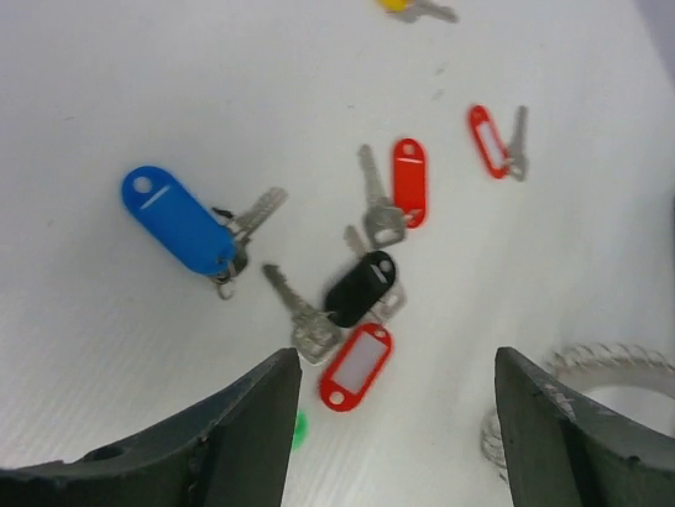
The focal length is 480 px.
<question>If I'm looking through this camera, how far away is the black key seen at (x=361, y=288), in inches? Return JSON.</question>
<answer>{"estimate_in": 9.4}</answer>
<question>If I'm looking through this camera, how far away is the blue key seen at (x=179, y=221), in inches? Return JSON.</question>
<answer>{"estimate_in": 7.3}</answer>
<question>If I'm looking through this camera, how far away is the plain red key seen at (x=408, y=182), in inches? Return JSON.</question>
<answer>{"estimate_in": 10.3}</answer>
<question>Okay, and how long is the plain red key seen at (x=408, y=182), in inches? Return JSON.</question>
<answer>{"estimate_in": 1.9}</answer>
